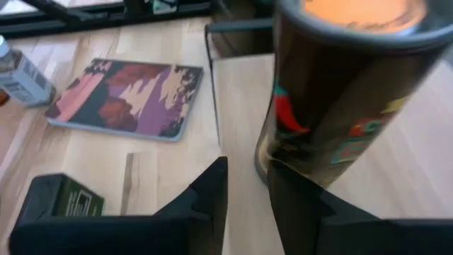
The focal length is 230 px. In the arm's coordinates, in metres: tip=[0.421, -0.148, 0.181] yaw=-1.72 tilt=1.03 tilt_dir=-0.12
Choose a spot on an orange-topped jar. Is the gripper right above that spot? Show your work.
Orange-topped jar: at (340, 84)
Going straight down, the gripper lands at: (248, 195)
Error right in the image ≈ 0.021 m
Error up in the image ≈ -0.006 m (as if seen from straight overhead; perspective puts the point's pixel above the landing spot)
Image right, in the arm's axes = (cos(yaw), sin(yaw)) = (cos(-1.72), sin(-1.72)) = (-0.149, -0.989)
Image up, in the arm's axes = (-sin(yaw), cos(yaw)) = (0.989, -0.149)
Move = error right * image right + error up * image up = 0.021 * (-0.149, -0.989) + (-0.006) * (0.989, -0.149) = (-0.009, -0.020) m
Goal = tip + move = (0.421, -0.148) + (-0.009, -0.020) = (0.412, -0.168) m
Length of the move = sqrt((-0.009)^2 + (-0.020)^2) = 0.022 m
Lined up (within 0.02 m)? 0.022 >= 0.02, so no
